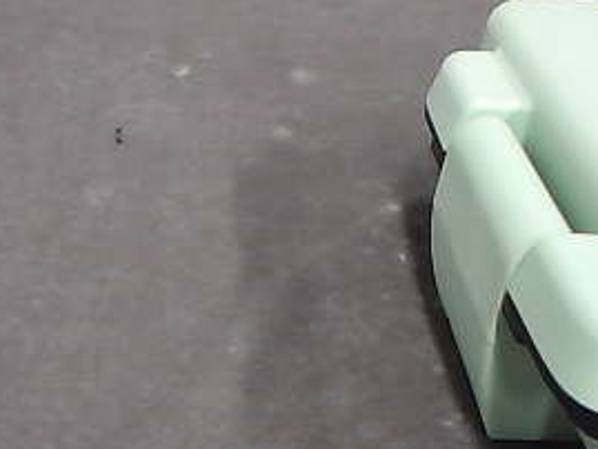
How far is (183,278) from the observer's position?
362 millimetres

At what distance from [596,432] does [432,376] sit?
10.0cm

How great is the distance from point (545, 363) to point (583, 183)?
6.5 cm

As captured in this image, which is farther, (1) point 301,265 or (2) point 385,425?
(1) point 301,265

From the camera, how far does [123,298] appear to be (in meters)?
0.348

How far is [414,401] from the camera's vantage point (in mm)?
318

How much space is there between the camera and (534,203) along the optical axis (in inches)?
11.21

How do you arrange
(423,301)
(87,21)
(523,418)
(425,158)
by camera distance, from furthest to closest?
(87,21)
(425,158)
(423,301)
(523,418)

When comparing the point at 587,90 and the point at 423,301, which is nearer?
the point at 587,90

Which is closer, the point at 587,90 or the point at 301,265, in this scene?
the point at 587,90

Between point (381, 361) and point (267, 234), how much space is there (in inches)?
3.32

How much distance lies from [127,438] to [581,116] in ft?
0.539

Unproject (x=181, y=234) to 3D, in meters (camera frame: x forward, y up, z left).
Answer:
(0.388, -0.004, 0.046)

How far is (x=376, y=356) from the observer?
335 mm

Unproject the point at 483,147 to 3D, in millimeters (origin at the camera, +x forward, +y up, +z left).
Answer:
(316, 24, -57)

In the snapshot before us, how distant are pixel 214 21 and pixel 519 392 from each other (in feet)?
1.191

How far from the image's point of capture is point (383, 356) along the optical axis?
33.6cm

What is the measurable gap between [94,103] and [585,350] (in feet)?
1.014

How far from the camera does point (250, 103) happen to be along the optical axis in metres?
0.497

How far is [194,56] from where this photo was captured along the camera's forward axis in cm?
54.1

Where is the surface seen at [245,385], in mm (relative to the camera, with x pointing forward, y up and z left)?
(316, -51, 17)

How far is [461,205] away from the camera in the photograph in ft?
1.048

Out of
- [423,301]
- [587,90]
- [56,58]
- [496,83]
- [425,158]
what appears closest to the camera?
[587,90]
